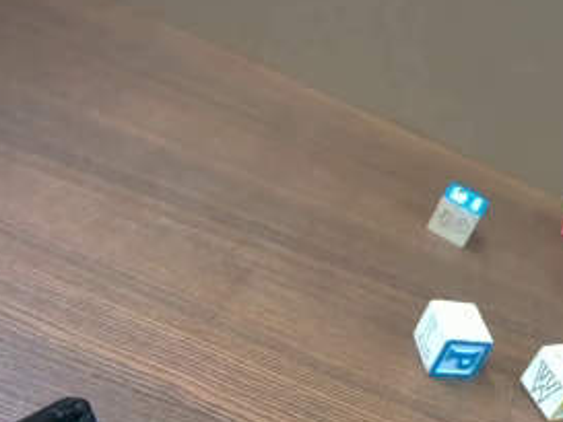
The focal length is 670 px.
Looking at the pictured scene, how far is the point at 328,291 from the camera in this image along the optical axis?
1.298ft

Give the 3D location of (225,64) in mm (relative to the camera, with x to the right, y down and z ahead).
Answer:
(-45, -129, 610)

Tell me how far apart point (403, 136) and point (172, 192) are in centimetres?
24.9

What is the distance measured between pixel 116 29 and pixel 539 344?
42.8cm

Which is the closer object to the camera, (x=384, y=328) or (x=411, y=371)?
(x=411, y=371)

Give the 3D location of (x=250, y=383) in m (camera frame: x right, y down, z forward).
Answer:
(-0.013, 0.081, 0.326)

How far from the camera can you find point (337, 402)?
33.0cm

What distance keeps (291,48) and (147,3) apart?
0.137 metres

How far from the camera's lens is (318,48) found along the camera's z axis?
1.999ft

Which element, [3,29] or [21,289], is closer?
[21,289]

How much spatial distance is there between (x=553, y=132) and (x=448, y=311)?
29.0 cm

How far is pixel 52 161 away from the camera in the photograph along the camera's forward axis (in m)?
0.428

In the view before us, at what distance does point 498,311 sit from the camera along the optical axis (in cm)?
42.5

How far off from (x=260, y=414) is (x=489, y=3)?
0.395 meters

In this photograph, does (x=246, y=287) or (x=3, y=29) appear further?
(x=3, y=29)

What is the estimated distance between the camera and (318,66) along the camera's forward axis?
2.028ft

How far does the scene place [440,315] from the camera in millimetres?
358

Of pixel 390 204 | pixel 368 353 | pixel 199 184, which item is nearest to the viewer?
pixel 368 353

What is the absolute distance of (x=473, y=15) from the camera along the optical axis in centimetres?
54.8

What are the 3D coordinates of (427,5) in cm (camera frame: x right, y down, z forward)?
(12.5, -17.7, 55.8)

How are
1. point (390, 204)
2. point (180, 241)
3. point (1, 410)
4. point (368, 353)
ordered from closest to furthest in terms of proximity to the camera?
point (1, 410) < point (368, 353) < point (180, 241) < point (390, 204)

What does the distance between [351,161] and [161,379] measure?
0.886ft

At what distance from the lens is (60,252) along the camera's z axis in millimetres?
366
